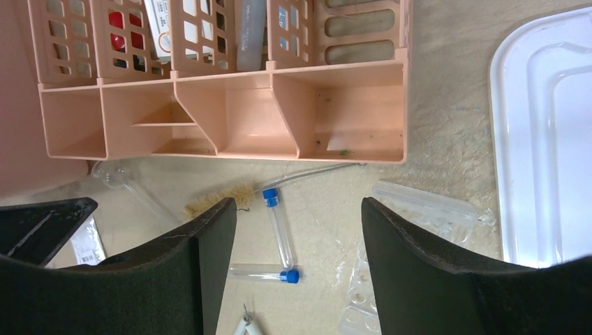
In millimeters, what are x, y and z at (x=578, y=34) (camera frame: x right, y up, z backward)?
(179, 89, -194)

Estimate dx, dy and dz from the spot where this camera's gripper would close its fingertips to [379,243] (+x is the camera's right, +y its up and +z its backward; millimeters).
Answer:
(31, -12, 34)

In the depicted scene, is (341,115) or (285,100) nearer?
(285,100)

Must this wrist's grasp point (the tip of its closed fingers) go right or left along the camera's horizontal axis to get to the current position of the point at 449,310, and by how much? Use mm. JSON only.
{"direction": "right", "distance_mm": 32}

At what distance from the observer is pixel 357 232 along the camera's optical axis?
0.919 feet

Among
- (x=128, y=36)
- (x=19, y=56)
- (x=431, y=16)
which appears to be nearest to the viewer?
(x=431, y=16)

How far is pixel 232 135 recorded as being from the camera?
28.2cm

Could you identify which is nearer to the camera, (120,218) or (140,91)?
(140,91)

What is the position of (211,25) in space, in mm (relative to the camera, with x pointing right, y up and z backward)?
(-78, 126, -258)

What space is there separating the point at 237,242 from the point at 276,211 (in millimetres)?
62

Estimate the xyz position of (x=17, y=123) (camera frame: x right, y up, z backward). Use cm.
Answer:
(-30.9, 5.4, -32.7)

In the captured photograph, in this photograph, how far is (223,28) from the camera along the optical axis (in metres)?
0.277

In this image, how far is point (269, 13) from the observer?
0.190m

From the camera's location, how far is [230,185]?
323 mm

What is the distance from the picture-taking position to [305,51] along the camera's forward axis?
247mm

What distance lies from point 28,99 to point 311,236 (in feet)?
1.168

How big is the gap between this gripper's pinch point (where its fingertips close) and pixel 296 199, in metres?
0.148

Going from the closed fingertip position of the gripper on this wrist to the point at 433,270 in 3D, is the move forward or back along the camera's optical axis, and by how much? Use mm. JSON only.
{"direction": "back", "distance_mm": 80}

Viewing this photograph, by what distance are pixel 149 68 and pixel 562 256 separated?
0.380m

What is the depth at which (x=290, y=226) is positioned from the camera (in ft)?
0.996

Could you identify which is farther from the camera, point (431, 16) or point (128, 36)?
point (128, 36)

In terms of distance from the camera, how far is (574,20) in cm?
19.4

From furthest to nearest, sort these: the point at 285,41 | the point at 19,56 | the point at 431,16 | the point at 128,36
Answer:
the point at 19,56
the point at 128,36
the point at 431,16
the point at 285,41

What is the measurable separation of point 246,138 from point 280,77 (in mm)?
91

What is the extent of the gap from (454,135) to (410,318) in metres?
0.193

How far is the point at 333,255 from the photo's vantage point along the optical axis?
0.956 ft

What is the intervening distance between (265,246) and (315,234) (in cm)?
5.9
